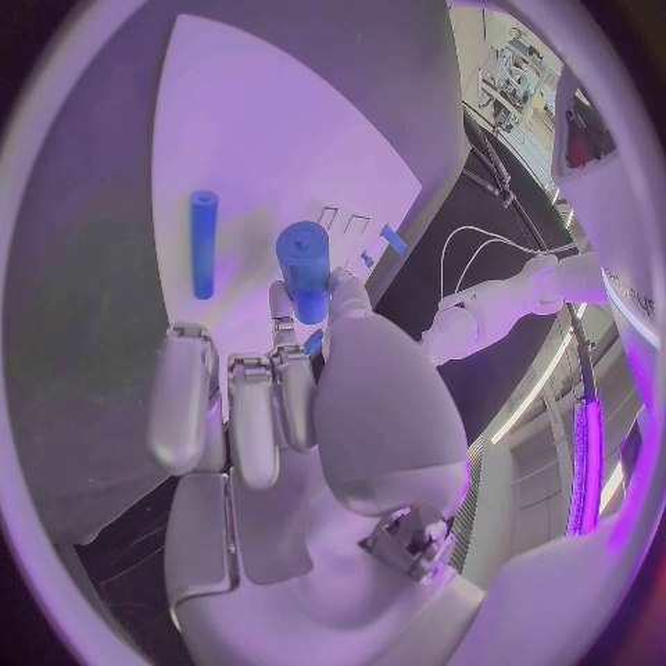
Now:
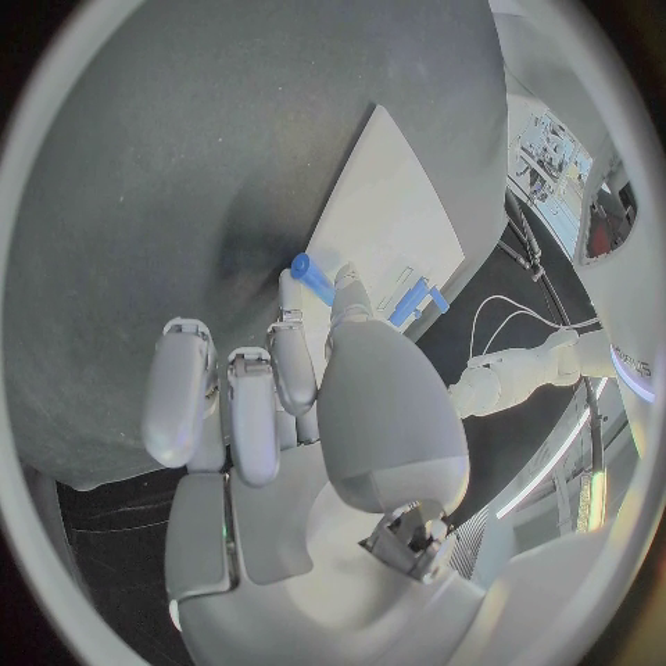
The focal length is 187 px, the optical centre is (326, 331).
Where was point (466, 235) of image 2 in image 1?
[417, 161]
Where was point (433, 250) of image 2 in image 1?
[371, 182]
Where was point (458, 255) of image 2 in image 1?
[411, 187]
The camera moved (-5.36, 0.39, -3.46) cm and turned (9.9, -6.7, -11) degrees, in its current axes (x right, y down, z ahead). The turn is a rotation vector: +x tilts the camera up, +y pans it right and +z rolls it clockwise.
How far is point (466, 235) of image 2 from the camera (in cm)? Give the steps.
Match in image 1: (417, 161)
Lens distortion: too large to triangulate
Estimated depth: about 25.8 cm
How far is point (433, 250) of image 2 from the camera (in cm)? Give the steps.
Match in image 1: (371, 182)
Lens distortion: too large to triangulate
Estimated depth: about 21.7 cm
